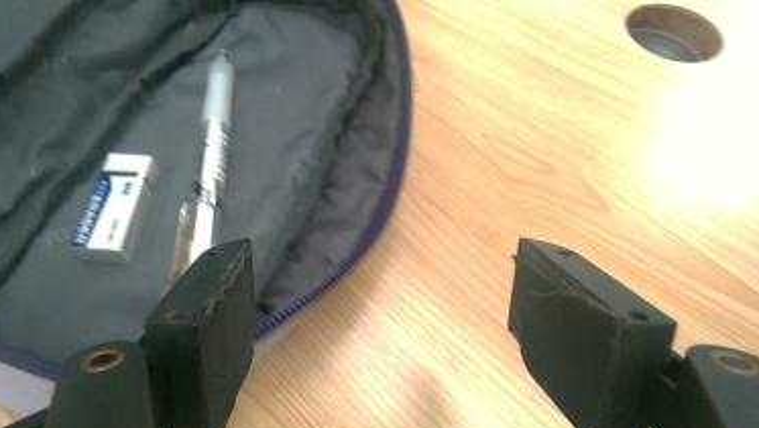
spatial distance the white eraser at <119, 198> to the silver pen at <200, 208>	3.1 cm
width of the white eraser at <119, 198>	2.2 cm
